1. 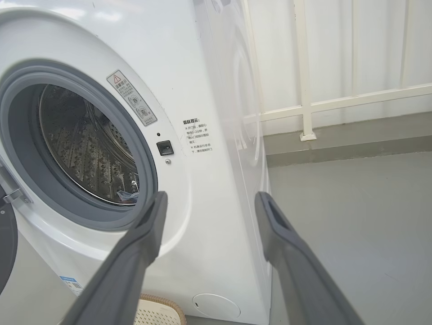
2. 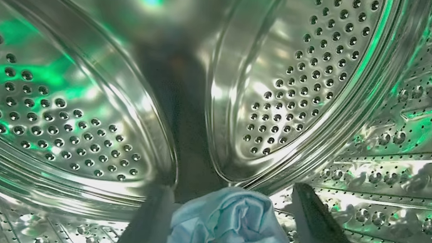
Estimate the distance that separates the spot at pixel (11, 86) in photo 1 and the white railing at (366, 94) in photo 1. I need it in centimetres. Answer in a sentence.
The spot at pixel (11, 86) in photo 1 and the white railing at (366, 94) in photo 1 sit about 109.9 cm from each other.
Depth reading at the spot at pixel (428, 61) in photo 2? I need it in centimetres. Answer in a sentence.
Along the camera's viewing axis, the spot at pixel (428, 61) in photo 2 is 25.6 cm out.
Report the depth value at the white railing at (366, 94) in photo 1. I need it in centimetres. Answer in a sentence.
The white railing at (366, 94) in photo 1 sits 89.8 cm from the camera.
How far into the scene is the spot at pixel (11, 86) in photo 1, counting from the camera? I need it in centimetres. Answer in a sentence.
The spot at pixel (11, 86) in photo 1 appears at a camera distance of 32.6 cm.
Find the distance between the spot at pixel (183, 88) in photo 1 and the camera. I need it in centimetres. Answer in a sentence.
The spot at pixel (183, 88) in photo 1 sits 25.0 cm from the camera.
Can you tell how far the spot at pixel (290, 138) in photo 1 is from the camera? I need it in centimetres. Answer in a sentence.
The distance between the camera and the spot at pixel (290, 138) in photo 1 comes out to 106.7 cm.
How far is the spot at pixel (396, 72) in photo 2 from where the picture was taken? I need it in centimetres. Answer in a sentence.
The photo places the spot at pixel (396, 72) in photo 2 at a depth of 27.8 cm.
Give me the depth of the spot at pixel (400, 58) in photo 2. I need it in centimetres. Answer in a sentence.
The range from the camera to the spot at pixel (400, 58) in photo 2 is 27.5 cm.
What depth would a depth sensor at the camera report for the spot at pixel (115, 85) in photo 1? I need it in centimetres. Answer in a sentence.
The distance from the camera to the spot at pixel (115, 85) in photo 1 is 28.8 cm.
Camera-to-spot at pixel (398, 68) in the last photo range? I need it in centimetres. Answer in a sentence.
The estimated depth of the spot at pixel (398, 68) in the last photo from the camera is 27.7 cm.
